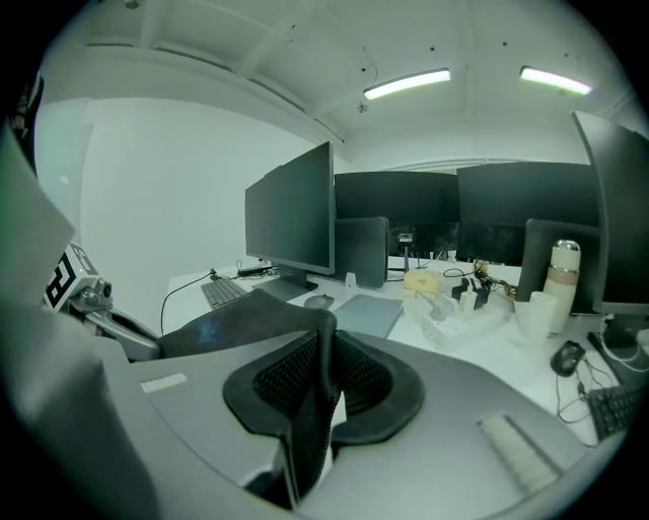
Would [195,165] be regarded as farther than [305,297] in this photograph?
Yes

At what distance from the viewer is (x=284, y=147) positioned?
2079 mm

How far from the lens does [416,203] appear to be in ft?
1.964

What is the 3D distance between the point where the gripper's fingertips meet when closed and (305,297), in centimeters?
41.2

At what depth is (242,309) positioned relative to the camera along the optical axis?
16.2 cm

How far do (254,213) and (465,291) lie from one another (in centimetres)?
76.5

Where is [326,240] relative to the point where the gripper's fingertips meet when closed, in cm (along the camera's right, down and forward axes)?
(0.7, -9.2, 24.8)

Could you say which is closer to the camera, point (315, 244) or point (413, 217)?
point (315, 244)

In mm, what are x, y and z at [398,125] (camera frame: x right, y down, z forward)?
(1548, -2819, 2494)

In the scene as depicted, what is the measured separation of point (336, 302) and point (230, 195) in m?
1.826

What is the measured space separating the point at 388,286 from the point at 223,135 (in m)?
2.353

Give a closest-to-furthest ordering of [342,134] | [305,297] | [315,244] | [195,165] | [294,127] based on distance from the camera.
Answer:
[315,244] → [305,297] → [195,165] → [294,127] → [342,134]

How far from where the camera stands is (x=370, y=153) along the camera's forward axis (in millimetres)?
3075

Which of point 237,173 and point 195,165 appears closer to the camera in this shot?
point 195,165

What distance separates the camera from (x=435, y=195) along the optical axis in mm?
574

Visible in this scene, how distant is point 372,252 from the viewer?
0.490 meters

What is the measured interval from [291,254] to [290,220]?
0.099m

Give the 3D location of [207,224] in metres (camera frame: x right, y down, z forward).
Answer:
(-1.291, -0.346, 1.402)

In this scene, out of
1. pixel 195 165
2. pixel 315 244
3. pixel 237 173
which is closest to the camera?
pixel 315 244

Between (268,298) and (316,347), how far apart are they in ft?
0.329

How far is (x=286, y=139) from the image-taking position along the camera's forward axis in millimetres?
2095

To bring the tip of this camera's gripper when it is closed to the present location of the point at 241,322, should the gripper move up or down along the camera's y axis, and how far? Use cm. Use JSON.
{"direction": "down", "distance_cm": 1.9}

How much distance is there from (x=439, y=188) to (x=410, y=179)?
5.79 inches

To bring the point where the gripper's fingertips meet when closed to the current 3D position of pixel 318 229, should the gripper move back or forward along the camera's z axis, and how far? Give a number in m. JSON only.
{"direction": "forward", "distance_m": 0.259}

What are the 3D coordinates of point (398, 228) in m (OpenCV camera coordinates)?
(0.320, -0.128, 0.635)

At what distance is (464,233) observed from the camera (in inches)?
18.89

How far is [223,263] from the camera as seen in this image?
1567 millimetres
